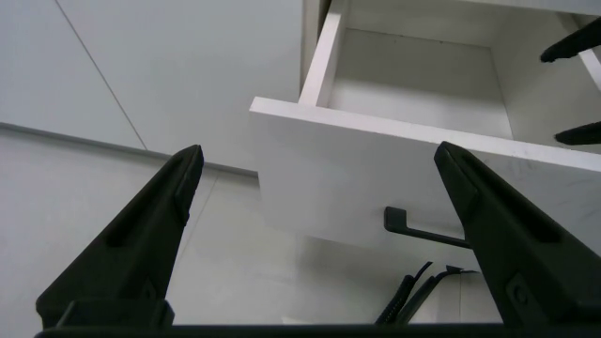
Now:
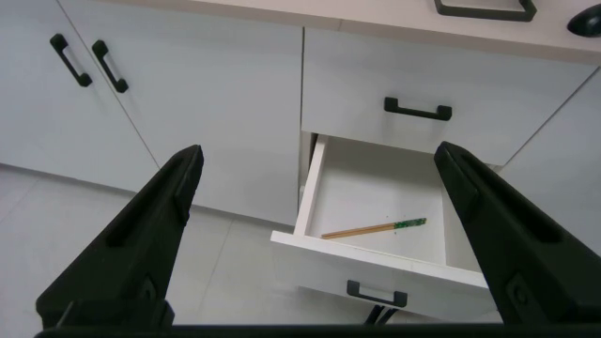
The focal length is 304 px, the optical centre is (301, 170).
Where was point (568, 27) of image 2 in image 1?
out of view
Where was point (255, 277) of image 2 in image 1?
[245, 245]
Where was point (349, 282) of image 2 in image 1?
[389, 210]
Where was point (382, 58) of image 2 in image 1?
out of view
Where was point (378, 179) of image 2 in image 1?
[413, 92]
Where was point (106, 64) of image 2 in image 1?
out of view
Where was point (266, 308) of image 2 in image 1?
[258, 284]
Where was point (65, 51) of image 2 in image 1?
out of view
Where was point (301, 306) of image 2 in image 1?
[306, 282]
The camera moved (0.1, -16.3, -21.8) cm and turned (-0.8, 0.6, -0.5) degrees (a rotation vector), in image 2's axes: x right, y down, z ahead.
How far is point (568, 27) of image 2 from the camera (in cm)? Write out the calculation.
Same point in image 1: out of view, so can't triangulate
Estimated depth ≈ 36.6 cm
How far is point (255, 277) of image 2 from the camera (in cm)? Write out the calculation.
Same point in image 1: (245, 245)
Lens distortion: small
With the camera's turn undone = (245, 245) rotated by (0.8, -0.6, 0.5) degrees = (241, 240)
Shift in y = 240 − 277 = -37 px
Pixels from centre = 240 − 170 = 70 px
Depth = (focal length × move down − pixels from centre × move ahead) / shift = (304 × (-16.3) − 70 × (-21.8)) / (-37) = (-4955.2 − (-1526)) / (-37) = -3429.2 / (-37) = 92.7 cm
